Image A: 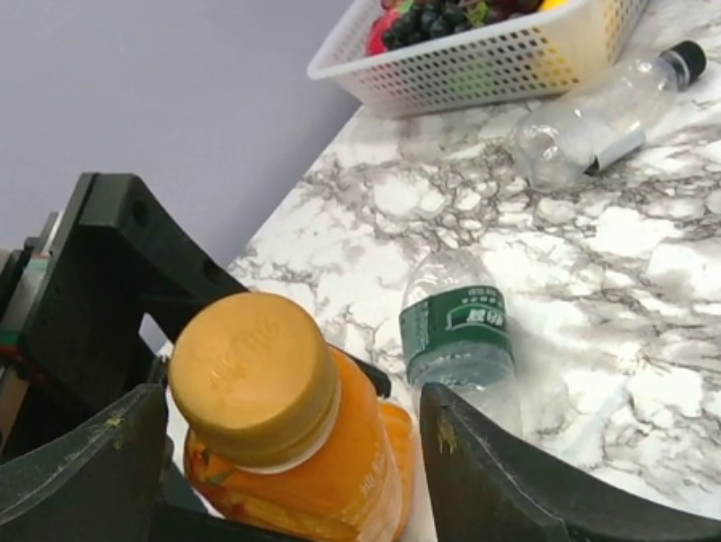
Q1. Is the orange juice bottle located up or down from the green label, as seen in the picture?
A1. Down

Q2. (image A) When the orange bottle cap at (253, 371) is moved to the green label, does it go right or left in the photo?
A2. Right

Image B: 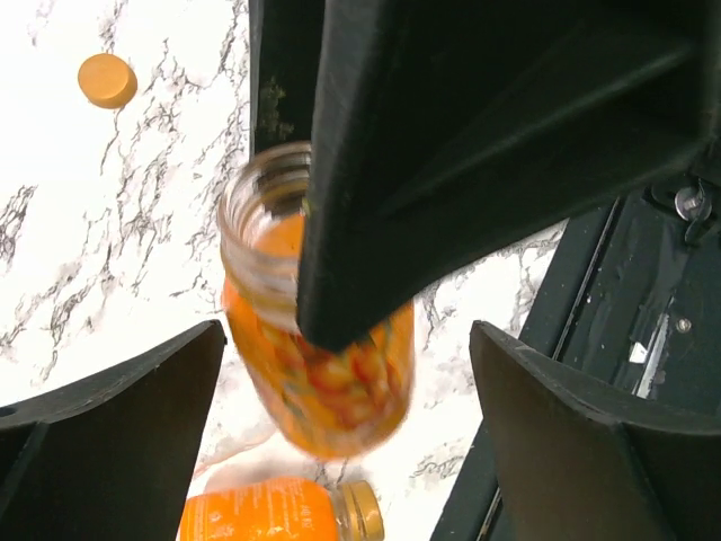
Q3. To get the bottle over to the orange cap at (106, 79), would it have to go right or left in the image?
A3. Left

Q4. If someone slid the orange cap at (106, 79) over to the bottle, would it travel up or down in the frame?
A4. Down

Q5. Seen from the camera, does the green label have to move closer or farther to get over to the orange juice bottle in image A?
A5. Closer

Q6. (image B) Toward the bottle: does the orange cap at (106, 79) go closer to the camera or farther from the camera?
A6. Closer

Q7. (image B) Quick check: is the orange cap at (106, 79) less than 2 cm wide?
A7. No

